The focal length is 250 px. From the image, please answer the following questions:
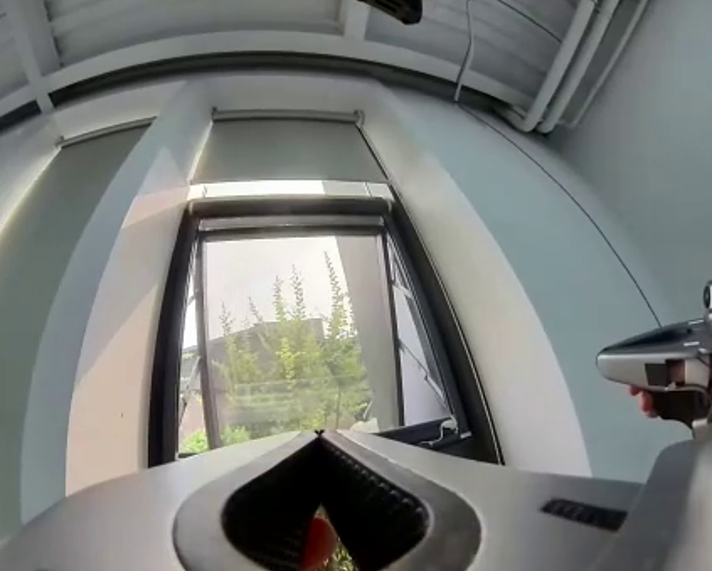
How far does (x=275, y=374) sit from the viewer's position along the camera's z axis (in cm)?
80.1

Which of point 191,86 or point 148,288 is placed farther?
point 191,86

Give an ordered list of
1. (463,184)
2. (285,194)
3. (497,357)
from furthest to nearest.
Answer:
1. (285,194)
2. (463,184)
3. (497,357)

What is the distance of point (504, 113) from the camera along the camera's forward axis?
1.520 m

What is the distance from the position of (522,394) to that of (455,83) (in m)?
1.744

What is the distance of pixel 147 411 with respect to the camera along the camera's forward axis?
37.0 centimetres

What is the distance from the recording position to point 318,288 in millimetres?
909

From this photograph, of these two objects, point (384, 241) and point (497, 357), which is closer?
point (497, 357)

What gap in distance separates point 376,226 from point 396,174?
23.2cm

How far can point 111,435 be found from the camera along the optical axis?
242 millimetres

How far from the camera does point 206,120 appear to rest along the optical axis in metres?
0.929

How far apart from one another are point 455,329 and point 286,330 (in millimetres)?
538

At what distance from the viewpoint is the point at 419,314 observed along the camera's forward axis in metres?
0.737

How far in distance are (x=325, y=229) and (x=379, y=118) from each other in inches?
24.00

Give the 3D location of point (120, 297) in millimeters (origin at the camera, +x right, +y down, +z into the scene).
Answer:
(-401, 13, 331)

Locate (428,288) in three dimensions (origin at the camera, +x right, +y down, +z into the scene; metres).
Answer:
(0.218, 0.009, 0.762)

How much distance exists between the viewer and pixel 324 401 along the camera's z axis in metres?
0.831

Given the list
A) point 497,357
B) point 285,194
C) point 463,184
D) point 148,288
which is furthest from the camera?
point 285,194

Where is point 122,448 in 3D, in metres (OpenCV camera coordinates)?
(-0.367, 0.257, 0.257)

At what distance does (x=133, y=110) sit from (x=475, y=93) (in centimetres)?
208.5

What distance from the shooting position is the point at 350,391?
869mm

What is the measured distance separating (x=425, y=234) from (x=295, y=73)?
1.038 meters

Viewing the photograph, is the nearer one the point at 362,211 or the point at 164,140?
the point at 164,140
